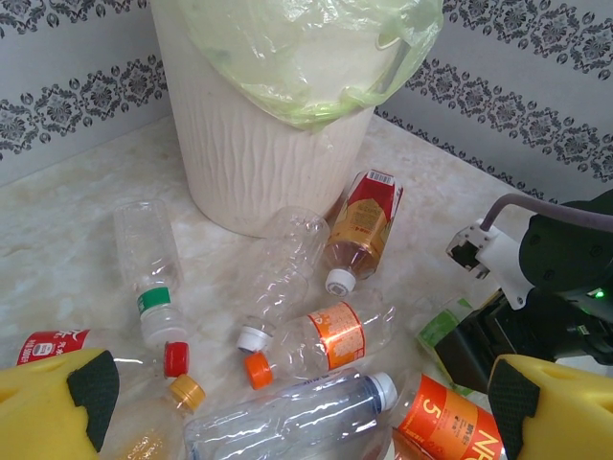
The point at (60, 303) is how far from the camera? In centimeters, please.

The depth is 39.0 centimeters.

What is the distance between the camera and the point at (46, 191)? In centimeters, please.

The point at (46, 191) sits about 48.8 centimeters away.

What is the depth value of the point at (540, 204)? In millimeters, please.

About 231 millimeters from the camera.

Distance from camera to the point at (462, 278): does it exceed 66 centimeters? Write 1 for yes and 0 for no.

0

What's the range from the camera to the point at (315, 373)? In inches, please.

The depth is 13.5 inches.

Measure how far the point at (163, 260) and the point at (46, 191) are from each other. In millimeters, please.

I get 232 millimeters.

